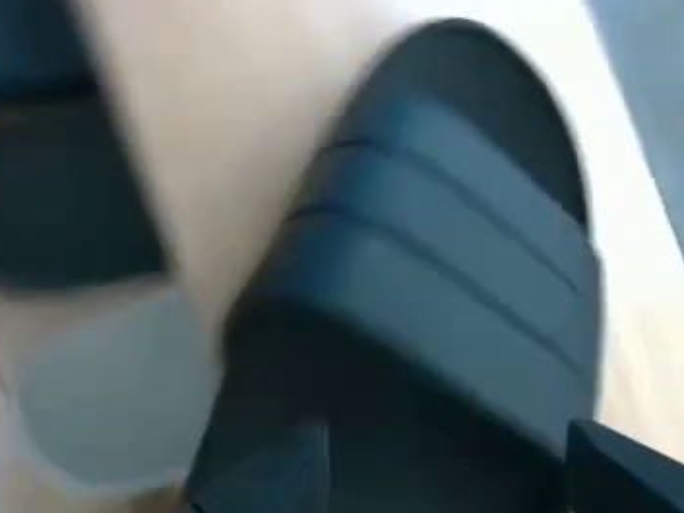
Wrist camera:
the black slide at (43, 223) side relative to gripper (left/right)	left
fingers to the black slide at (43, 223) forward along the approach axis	0.171 meters
